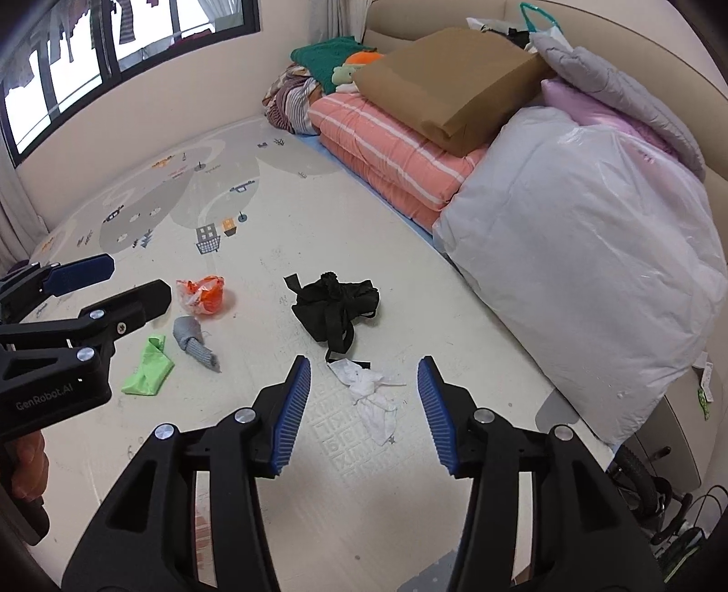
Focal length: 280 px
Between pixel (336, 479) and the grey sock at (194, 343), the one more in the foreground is pixel (336, 479).
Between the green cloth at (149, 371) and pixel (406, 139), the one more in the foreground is the green cloth at (149, 371).
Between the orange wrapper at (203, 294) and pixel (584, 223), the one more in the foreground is pixel (584, 223).
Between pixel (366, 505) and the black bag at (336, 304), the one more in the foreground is pixel (366, 505).
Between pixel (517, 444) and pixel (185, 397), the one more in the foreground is pixel (517, 444).
